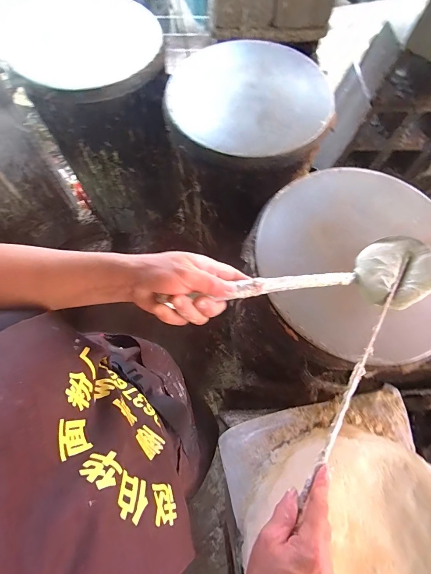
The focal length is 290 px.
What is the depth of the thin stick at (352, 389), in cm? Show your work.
Edge pixels: (410, 256), (296, 524)
Actual span ≈ 35.3 cm
Span in pixels = √((410 - 296)² + (524 - 256)²) = 291 px
Depth = focal length × actual span / span in pixels = 290 × 35.3 / 291 = 35.2 cm
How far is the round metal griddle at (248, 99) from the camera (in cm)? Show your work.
Edge pixels: (163, 99), (334, 99)
Actual span ≈ 39.7 cm
Span in pixels = 334 - 163 = 171 px
Depth = focal length × actual span / span in pixels = 290 × 39.7 / 171 = 67.3 cm
